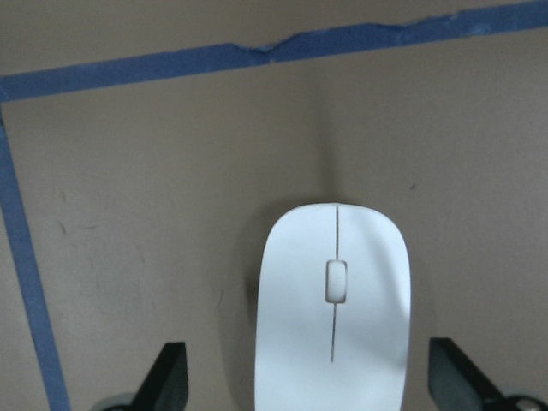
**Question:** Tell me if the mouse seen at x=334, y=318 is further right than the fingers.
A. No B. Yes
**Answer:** B.

